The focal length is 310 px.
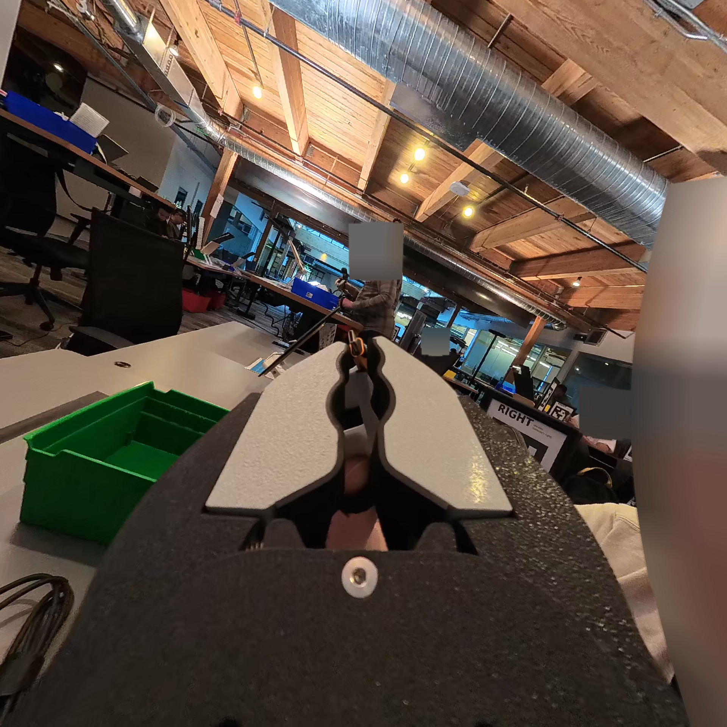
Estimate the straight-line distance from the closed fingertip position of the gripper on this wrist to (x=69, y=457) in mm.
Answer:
334

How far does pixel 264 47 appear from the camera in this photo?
375.3 cm

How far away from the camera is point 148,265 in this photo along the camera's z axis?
1.31 meters

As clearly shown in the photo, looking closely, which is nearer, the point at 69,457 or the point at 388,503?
the point at 388,503

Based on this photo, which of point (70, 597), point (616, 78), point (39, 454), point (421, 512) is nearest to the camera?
point (421, 512)

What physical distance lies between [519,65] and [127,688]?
3837 mm

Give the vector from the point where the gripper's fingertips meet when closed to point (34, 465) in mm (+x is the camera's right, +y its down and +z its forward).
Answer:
(-316, 107, 150)

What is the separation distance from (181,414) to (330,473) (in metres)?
0.52

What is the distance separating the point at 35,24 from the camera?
4.35 m

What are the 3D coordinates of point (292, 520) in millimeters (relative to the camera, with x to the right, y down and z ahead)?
(-15, 34, 66)

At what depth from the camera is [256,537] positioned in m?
0.06

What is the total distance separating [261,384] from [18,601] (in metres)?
0.83

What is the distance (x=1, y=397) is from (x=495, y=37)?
11.746 ft

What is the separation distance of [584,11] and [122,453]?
2694 mm

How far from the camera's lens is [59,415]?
1.565ft

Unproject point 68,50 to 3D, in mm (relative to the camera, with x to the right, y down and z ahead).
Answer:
(-4496, -4779, 4652)

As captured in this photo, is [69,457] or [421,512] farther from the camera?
[69,457]

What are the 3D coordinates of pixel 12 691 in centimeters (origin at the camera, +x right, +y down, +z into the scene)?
(-23.4, 21.9, 20.3)

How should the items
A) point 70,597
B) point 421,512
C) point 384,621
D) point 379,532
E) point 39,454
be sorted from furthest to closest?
point 39,454
point 70,597
point 379,532
point 421,512
point 384,621

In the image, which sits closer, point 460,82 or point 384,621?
point 384,621

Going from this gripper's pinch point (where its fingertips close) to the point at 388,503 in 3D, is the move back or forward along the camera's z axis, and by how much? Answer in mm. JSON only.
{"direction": "back", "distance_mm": 72}

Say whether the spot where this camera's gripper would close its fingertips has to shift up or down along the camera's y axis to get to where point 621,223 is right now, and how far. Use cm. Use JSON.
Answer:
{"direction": "up", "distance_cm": 115.2}

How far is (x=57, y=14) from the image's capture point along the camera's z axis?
4151 millimetres

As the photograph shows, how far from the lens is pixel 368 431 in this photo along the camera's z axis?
14.7 cm

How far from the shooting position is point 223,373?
1.02 metres

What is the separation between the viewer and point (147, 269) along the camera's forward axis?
1306 mm

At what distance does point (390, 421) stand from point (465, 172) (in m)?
4.58
